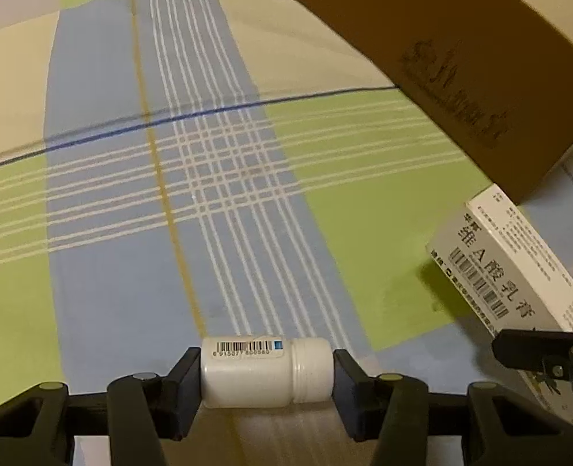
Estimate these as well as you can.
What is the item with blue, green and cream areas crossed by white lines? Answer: It is a plaid tablecloth.
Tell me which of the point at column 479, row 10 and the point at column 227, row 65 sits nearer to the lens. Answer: the point at column 479, row 10
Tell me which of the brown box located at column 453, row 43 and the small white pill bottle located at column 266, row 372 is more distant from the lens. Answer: the brown box
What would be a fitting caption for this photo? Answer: Gripper reaching for a small white container
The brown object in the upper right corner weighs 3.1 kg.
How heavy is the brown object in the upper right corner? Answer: 3.1 kg
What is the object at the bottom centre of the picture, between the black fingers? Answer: It is a small white bottle lying on its side.
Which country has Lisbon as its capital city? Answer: Portugal
